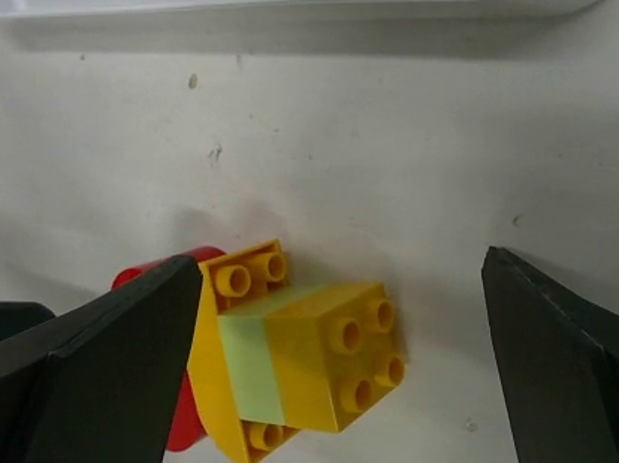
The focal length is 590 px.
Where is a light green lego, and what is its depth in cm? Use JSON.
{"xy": [244, 339], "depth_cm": 16.6}
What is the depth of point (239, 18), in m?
0.189
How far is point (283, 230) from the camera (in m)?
0.194
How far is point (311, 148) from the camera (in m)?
0.182
